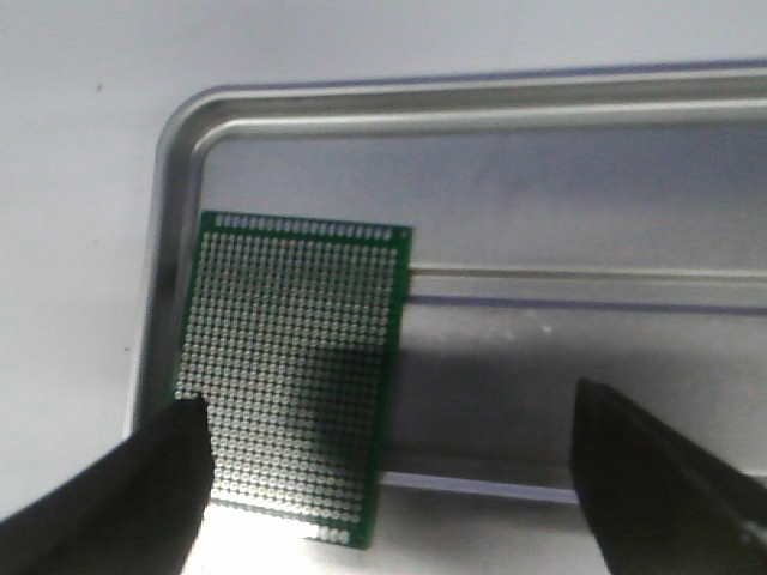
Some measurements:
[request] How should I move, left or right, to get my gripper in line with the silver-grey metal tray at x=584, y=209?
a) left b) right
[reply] b
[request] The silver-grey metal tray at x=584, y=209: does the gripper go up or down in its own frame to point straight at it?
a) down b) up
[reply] b
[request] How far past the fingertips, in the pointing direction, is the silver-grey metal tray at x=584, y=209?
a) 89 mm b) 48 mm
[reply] b
